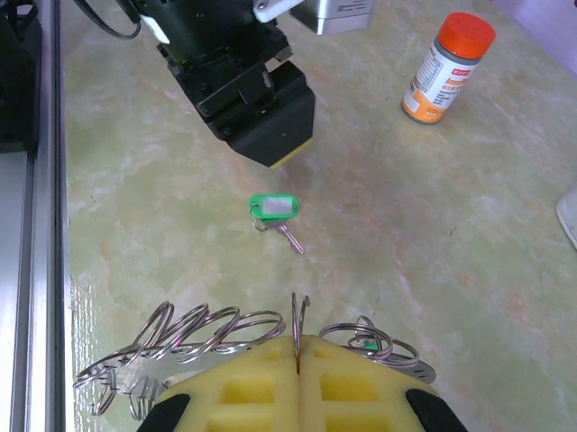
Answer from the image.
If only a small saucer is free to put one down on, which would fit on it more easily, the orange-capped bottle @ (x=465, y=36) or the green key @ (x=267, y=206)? the green key
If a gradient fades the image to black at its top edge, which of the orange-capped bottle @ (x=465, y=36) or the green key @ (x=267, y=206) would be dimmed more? the orange-capped bottle
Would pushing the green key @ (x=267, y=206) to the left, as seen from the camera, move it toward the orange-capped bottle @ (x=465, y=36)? no
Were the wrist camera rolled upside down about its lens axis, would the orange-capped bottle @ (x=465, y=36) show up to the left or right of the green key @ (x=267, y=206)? left
